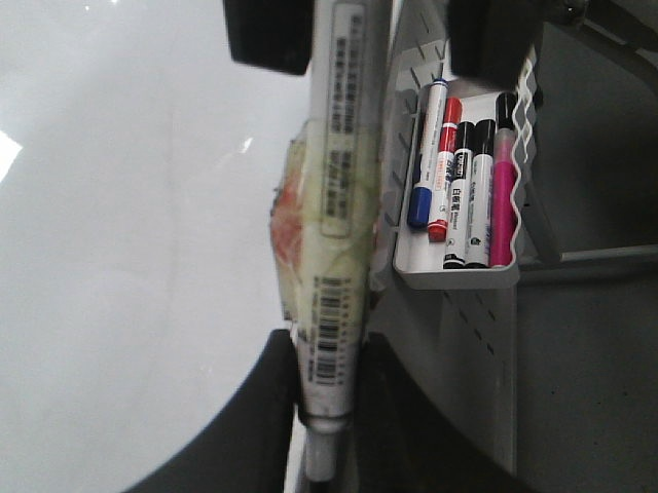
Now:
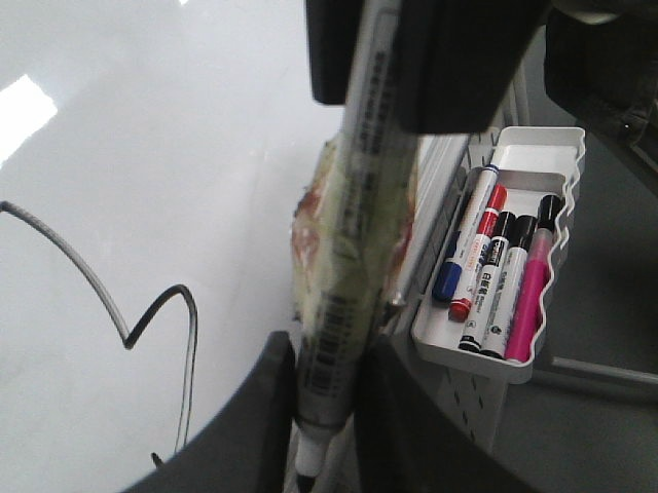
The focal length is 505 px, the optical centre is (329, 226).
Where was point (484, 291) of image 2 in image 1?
[457, 206]
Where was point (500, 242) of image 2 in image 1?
[463, 154]
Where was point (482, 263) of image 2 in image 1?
[450, 180]
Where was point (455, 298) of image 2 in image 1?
[431, 221]
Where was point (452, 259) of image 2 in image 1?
[420, 183]
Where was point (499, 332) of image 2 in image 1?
[478, 242]
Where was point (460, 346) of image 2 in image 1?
[444, 266]
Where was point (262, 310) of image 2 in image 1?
[205, 282]
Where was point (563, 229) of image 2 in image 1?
[524, 124]
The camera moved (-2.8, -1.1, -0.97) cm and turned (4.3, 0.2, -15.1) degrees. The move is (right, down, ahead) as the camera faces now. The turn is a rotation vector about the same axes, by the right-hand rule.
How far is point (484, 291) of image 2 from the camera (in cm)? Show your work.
Match in image 1: (457, 206)
Lens distortion: small
Without the rotation = (457, 206) rotated by (-4.3, -0.2, 15.1) degrees = (451, 277)
Disparity in x = 451 - 484 = -33 px
Pixels from centre = 451 - 329 = 122 px
Depth = (focal length · move right - pixels from centre · move ahead) / disparity = (505 · (-2.8) - 122 · (-0.97)) / (-33) = (-1414 - (-118.34)) / (-33) = -1295.66 / (-33) = 39.3 cm
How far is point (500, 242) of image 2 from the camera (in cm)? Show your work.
Match in image 1: (463, 154)
Lens distortion: small
Without the rotation = (463, 154) rotated by (-4.3, -0.2, 15.1) degrees = (470, 229)
Disparity in x = 470 - 500 = -30 px
Pixels from centre = 470 - 329 = 141 px
Depth = (focal length · move right - pixels from centre · move ahead) / disparity = (505 · (-2.8) - 141 · (-0.97)) / (-30) = (-1414 - (-136.77)) / (-30) = -1277.23 / (-30) = 42.6 cm
